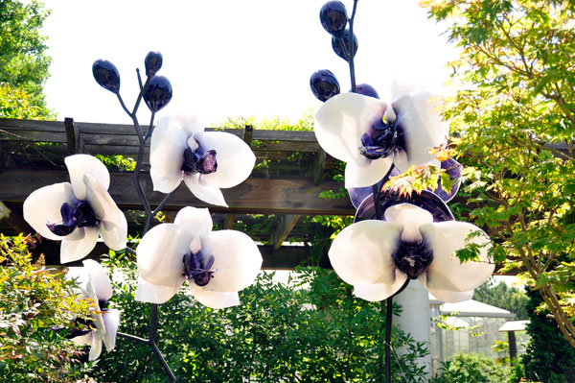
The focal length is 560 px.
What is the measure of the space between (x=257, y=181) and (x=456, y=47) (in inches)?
98.0

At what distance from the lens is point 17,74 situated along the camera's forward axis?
9312 millimetres

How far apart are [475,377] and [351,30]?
254 cm

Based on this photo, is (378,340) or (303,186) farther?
(303,186)

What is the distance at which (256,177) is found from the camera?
406 centimetres

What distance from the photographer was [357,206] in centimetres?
100

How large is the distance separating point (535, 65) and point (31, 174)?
3.38 meters

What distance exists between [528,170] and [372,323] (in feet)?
4.56

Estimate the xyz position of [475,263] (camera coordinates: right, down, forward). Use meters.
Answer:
(0.29, 0.11, 0.86)

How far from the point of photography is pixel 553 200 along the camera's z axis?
202 cm

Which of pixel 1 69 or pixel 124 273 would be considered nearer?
pixel 124 273

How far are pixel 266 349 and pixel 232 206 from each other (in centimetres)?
128

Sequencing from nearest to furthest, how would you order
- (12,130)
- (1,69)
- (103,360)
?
(103,360) < (12,130) < (1,69)

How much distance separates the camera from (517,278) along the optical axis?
2666mm

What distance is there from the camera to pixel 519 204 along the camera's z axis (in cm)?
213

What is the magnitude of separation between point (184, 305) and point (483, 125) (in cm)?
188

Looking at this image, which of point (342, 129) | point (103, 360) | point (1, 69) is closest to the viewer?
point (342, 129)

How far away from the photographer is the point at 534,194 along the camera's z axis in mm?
2074

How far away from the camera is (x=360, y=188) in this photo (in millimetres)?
1007

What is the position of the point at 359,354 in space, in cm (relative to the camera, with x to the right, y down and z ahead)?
(38, 85, 289)

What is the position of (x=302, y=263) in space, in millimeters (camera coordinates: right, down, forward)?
(124, 602, 4668)

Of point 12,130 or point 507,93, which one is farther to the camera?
point 12,130

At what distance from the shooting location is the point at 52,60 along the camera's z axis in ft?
33.9
